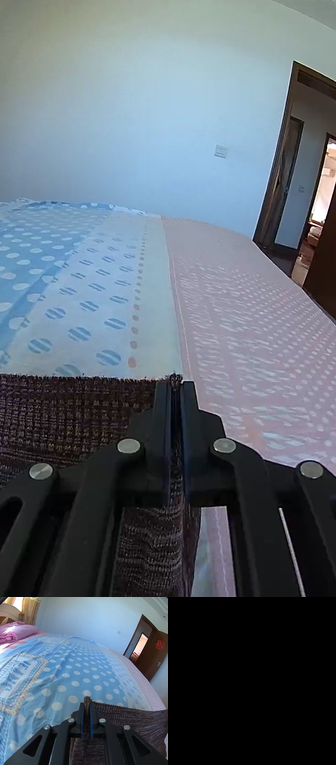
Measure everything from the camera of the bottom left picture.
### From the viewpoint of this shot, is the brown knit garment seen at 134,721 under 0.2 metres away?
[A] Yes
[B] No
A

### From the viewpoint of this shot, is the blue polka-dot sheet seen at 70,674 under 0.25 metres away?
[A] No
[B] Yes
A

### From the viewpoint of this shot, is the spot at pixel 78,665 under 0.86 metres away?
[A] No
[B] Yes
B

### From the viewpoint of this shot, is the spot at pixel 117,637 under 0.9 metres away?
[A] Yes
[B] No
B

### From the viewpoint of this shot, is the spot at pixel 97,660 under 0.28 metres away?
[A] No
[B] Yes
A

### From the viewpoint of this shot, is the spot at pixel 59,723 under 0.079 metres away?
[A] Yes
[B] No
B

